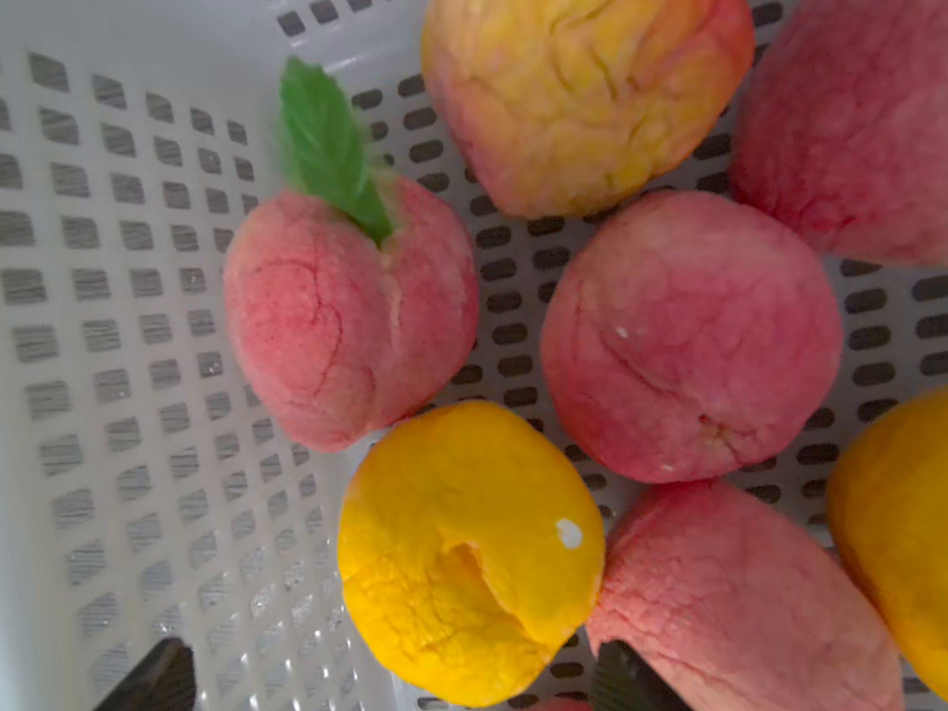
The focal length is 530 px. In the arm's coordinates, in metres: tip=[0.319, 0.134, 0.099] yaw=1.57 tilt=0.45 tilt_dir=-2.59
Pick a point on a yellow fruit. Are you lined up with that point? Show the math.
Yellow fruit: pixel (469, 550)
Spot straight below the gripper: (438, 594)
Error right in the picture: about 0.006 m
Error up in the picture: about 0.009 m
Picture right, in the arm's axes = (cos(yaw), sin(yaw)) = (cos(1.57), sin(1.57)) = (0.001, 1.000)
Picture up, in the arm's axes = (-sin(yaw), cos(yaw)) = (-1.000, 0.001)
Move = error right * picture right + error up * picture up = 0.006 * (0.001, 1.000) + 0.009 * (-1.000, 0.001) = (-0.009, 0.006) m
Goal = tip + move = (0.319, 0.134) + (-0.009, 0.006) = (0.310, 0.140) m
Length of the move = sqrt((-0.009)^2 + 0.006^2) = 0.011 m
Lined up (within 0.02 m)? 0.011 < 0.02, so yes
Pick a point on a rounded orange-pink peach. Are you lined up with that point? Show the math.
Rounded orange-pink peach: pixel (727, 597)
Spot straight below the gripper: (438, 594)
Error right in the picture: about 0.062 m
Error up in the picture: about 0.001 m
Picture right, in the arm's axes = (cos(yaw), sin(yaw)) = (cos(1.57), sin(1.57)) = (0.001, 1.000)
Picture up, in the arm's axes = (-sin(yaw), cos(yaw)) = (-1.000, 0.001)
Move = error right * picture right + error up * picture up = 0.062 * (0.001, 1.000) + 0.001 * (-1.000, 0.001) = (-0.001, 0.062) m
Goal = tip + move = (0.319, 0.134) + (-0.001, 0.062) = (0.318, 0.196) m
Length of the move = sqrt((-0.001)^2 + 0.062^2) = 0.062 m
Lined up (within 0.02 m)? 0.062 >= 0.02, so no
